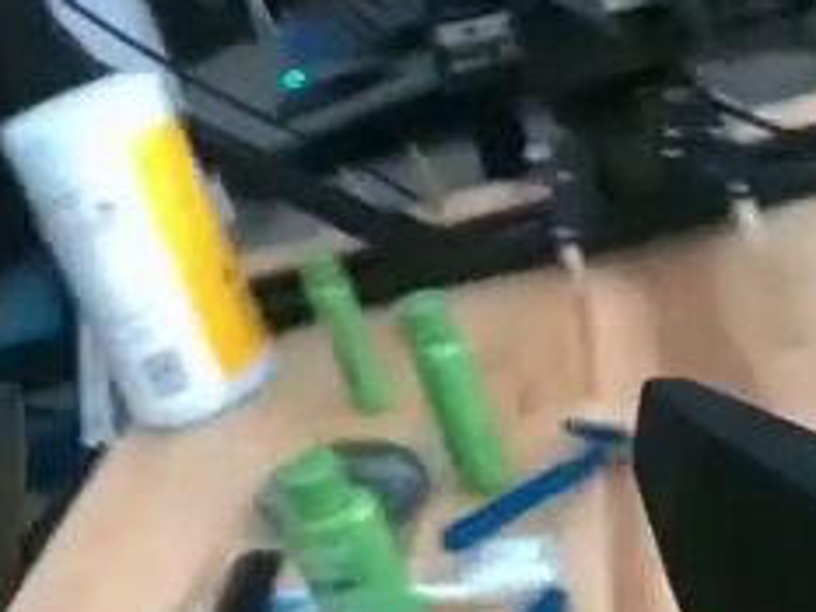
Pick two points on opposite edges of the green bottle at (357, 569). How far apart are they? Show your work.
Physical size ~ 3.6 cm
Endpoints: (312, 592), (396, 550)
Size in pixels = sqrt((396 - 312)**2 + (592 - 550)**2) = 94 px
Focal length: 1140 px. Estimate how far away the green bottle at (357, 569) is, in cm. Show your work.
Distance from the camera = focal length * physical size / size in pixels = 1140 * 3.6 / 94 = 43.7 cm
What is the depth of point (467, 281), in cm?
77.6
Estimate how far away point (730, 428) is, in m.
0.091
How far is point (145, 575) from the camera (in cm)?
58.8
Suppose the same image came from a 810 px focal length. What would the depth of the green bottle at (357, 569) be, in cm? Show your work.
Distance from the camera = focal length * physical size / size in pixels = 810 * 3.6 / 94 = 31.0 cm
